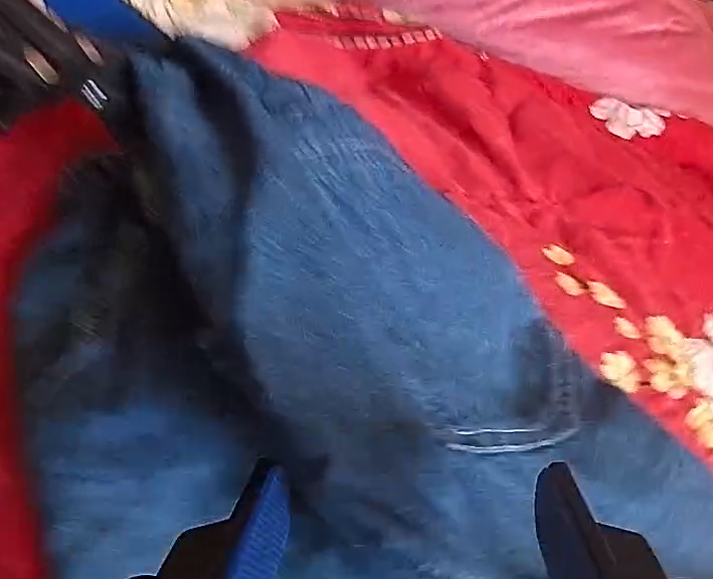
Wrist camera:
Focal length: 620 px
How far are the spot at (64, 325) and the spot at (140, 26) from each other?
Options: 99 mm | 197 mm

99 mm

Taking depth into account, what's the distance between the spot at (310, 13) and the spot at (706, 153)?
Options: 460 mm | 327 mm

460 mm

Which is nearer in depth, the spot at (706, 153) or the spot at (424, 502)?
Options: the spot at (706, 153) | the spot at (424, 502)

the spot at (424, 502)

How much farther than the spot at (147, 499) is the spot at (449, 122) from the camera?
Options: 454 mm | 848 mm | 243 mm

243 mm

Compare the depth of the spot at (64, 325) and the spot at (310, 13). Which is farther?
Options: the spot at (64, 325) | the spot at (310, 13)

the spot at (310, 13)

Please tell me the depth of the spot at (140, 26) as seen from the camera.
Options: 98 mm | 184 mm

184 mm

